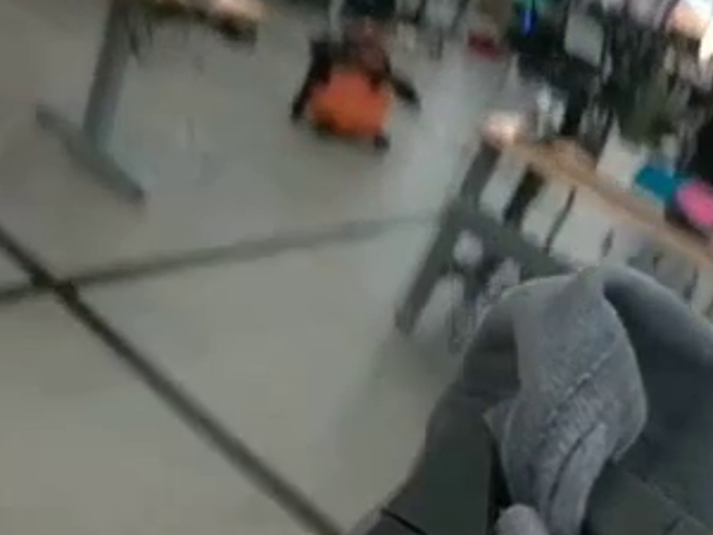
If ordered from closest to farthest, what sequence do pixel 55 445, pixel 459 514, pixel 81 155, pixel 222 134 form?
pixel 459 514 → pixel 55 445 → pixel 81 155 → pixel 222 134

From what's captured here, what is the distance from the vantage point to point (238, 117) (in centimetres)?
412.9

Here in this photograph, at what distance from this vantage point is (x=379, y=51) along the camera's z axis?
4.256 m

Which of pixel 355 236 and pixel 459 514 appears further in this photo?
pixel 355 236

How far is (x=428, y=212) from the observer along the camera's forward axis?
4030 millimetres

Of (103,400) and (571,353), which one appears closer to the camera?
(571,353)

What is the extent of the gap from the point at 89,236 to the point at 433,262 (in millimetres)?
1167

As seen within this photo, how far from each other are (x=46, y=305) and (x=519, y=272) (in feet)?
4.859

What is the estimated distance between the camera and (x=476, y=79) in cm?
583.8

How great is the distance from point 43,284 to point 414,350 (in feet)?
4.027

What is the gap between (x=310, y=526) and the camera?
183.8 centimetres

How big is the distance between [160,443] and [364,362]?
2.790 ft

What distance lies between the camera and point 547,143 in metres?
2.580

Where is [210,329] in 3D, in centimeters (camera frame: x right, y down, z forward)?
(-44.3, 19.4, 240.2)

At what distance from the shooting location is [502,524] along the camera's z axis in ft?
0.247

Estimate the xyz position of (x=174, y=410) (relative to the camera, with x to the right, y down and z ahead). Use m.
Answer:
(-0.469, 0.375, 2.030)

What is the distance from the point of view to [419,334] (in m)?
2.896

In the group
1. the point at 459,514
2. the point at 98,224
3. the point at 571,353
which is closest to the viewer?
the point at 459,514

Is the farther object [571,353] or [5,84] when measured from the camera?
[5,84]

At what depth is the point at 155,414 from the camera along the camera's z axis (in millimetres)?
1985

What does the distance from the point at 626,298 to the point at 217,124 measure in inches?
154.55

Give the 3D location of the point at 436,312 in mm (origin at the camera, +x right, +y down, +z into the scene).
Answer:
(315, 179, 2968)

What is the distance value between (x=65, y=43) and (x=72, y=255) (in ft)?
6.406
